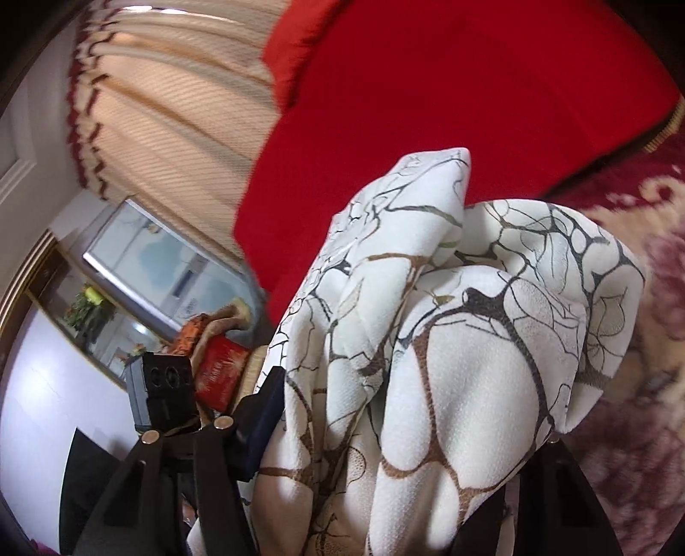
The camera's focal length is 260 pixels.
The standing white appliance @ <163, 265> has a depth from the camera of 1251 millimeters.
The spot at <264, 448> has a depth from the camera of 77 millimeters.
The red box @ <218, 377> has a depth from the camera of 940 millimeters.
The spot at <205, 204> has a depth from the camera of 1162 millimeters.
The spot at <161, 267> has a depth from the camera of 1243 millimeters.
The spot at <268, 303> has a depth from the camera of 1015 millimeters.
